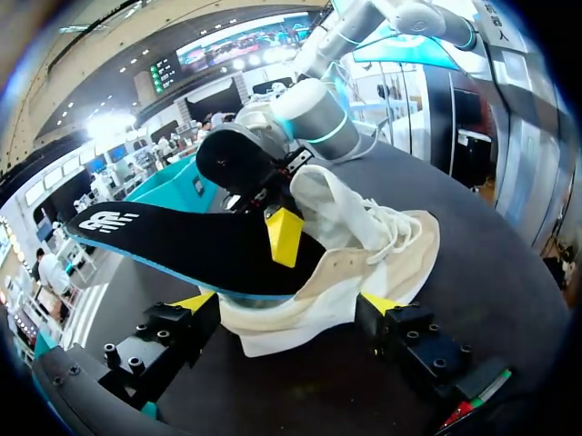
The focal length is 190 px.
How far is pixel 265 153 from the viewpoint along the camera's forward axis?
188 millimetres

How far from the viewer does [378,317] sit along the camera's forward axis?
3.01 inches

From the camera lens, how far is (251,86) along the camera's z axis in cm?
495.0

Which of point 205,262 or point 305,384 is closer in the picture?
point 205,262

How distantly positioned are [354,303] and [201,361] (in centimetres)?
19.8

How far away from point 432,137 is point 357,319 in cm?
212.4

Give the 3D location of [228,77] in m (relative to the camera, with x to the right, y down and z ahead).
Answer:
(-1.949, -4.687, 4.693)

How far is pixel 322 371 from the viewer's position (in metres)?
0.148

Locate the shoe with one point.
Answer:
[364, 245]

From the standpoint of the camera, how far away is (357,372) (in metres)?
0.137

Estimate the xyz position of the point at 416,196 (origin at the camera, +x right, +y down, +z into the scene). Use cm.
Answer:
(25.9, -5.2, 32.6)

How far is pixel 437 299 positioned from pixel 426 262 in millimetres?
59

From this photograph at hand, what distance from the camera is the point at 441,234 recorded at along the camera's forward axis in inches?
9.27

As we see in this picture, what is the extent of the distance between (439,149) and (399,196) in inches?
74.76

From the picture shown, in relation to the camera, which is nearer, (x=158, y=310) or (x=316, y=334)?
(x=158, y=310)

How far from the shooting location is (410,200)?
0.323 m

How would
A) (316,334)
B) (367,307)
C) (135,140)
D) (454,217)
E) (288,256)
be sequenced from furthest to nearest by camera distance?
(135,140) > (454,217) > (316,334) > (288,256) > (367,307)

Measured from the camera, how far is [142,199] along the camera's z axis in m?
0.375
